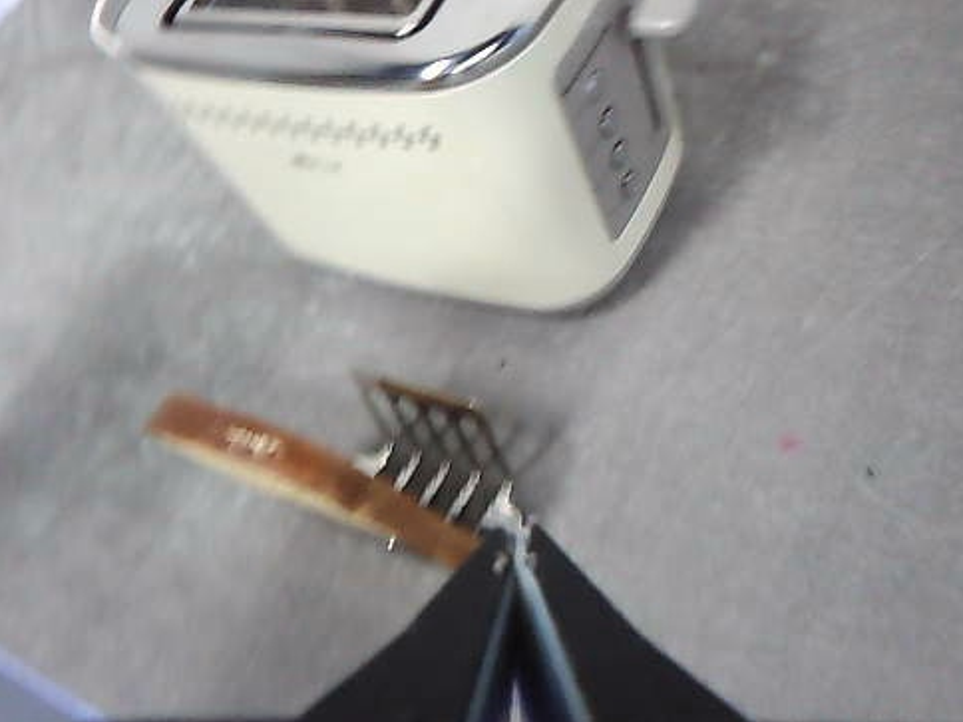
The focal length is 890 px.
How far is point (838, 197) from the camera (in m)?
0.474
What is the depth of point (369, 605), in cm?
43.7
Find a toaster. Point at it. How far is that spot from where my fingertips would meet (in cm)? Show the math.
Where the fingertips would meet: pixel (524, 592), depth ~ 12.3 cm
Toaster: pixel (422, 142), depth ~ 38.1 cm
Forward = object depth - fingertip depth = 38.1 - 12.3 = 25.8 cm
Right of the fingertips ~ -4.1 cm
Down from the fingertips ~ -12.9 cm
Distance = sqrt(forward**2 + right**2 + down**2) = sqrt(25.8**2 + (-4.1)**2 + (-12.9)**2) = 29.1 cm
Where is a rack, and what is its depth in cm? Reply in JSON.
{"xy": [426, 444], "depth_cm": 47.4}
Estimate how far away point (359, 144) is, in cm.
40.2
